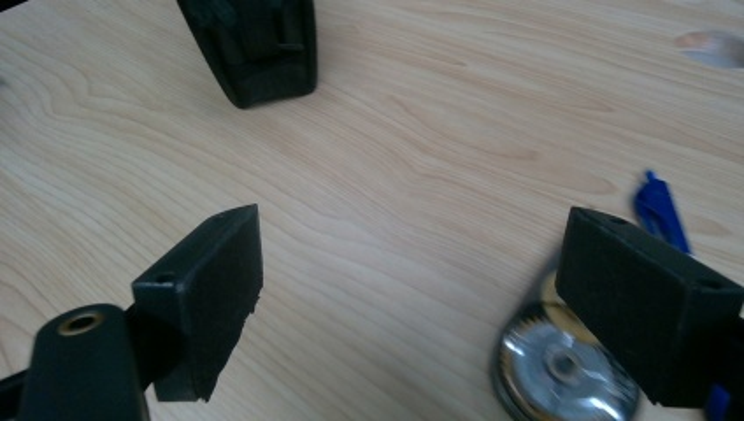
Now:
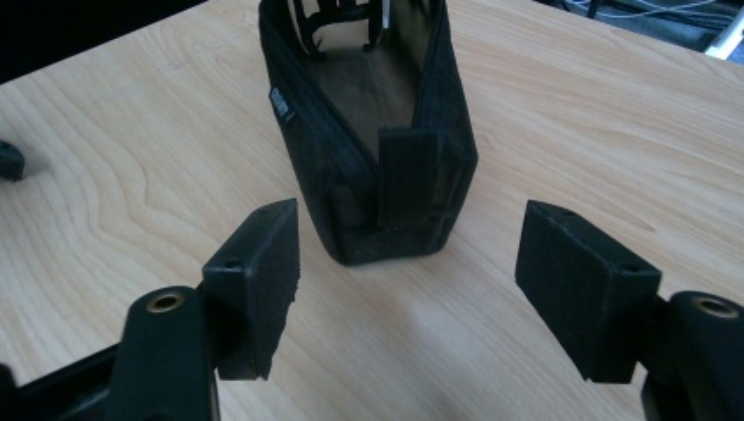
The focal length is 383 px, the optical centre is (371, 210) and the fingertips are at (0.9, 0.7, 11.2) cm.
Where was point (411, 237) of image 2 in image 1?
[285, 80]
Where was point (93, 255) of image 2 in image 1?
[51, 128]
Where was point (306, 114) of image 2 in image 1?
out of view
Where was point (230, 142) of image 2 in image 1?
[154, 51]
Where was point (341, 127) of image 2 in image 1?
out of view
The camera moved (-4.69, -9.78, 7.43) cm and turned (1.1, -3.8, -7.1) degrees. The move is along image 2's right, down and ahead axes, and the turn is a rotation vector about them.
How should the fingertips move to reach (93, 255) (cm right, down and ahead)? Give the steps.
Same point in image 1: (51, 128)
Lens distortion: small
Corrected for the turn = (51, 128) rotated by (-1.1, 3.8, 7.1) degrees = (104, 104)
Parallax in y = 104 − 255 = -151 px
Pixels from centre = 104 − 210 = -106 px
Depth = (focal length × move down − pixels from centre × move ahead) / parallax = (383 × (-9.78) − (-106) × 7.43) / (-151) = (-3745.74 − (-787.58)) / (-151) = -2958.16 / (-151) = 19.6 cm
Right of the camera ≈ -14.4 cm
Down from the camera ≈ 2.3 cm
From the fingertips = (right, down, depth) − fingertips = (-14.4, 2.3, 19.6) − (0.9, 0.7, 11.2) = (-15.3, 1.6, 8.4) cm
Between the fingers? no
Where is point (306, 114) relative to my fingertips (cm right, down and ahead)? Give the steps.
Same point in image 1: out of view, so can't triangulate
Depth ≈ 14.5 cm
Right of the camera = (x − centre x) × depth / focal length = (306 − 371) × 14.5 / 383 = -2.5 cm
Down from the camera = (y − centre y) × depth / focal length = (114 − 210) × 14.5 / 383 = -3.6 cm
From the fingertips = (right, down, depth) − fingertips = (-2.5, -3.6, 14.5) − (0.9, 0.7, 11.2) = (-3.4, -4.3, 3.3) cm
Between the fingers? no
